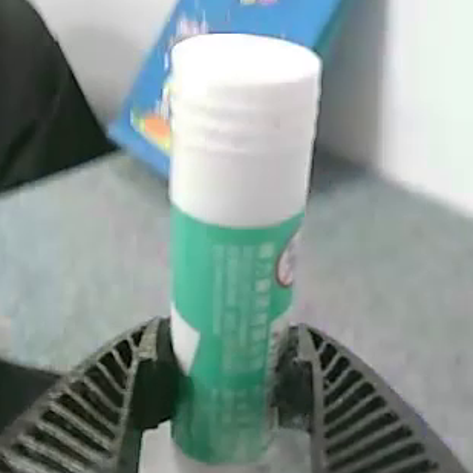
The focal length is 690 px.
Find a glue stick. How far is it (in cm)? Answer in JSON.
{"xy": [247, 91], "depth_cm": 9.6}
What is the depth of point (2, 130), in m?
0.77
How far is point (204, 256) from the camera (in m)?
0.11
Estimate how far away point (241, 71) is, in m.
0.10
